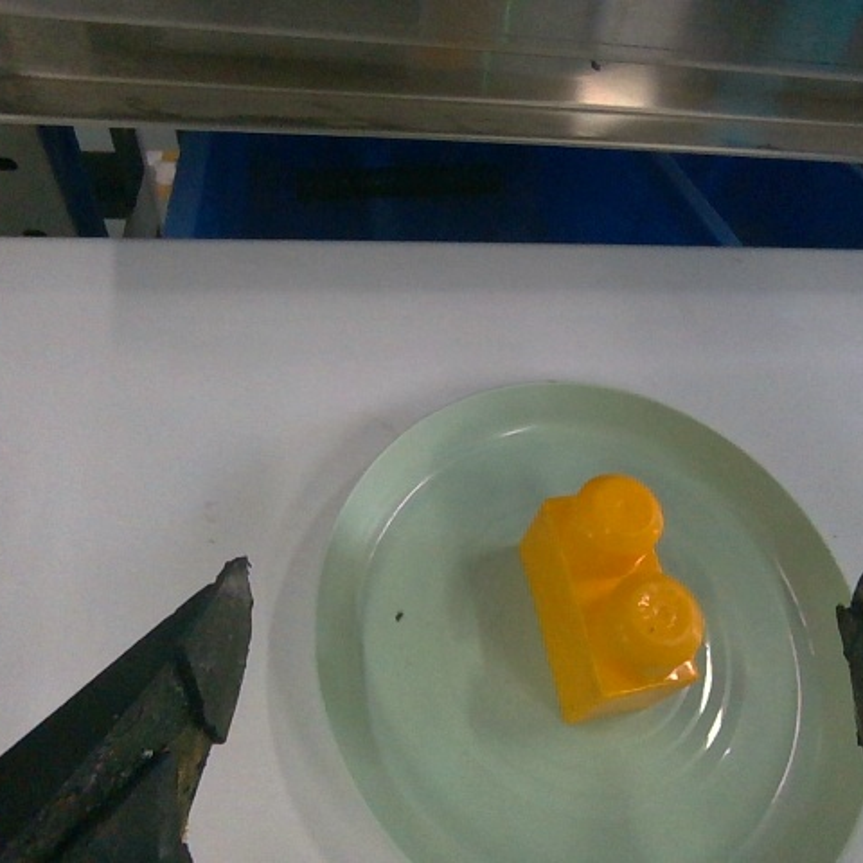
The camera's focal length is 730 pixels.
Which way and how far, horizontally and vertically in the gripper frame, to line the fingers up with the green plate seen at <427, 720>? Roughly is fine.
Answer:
left 3 cm, then down 11 cm
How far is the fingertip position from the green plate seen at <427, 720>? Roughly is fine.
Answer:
~13 cm
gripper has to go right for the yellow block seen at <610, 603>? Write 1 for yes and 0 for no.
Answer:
1
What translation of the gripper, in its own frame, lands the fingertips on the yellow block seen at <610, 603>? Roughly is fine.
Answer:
right 3 cm, then down 7 cm, then forward 8 cm
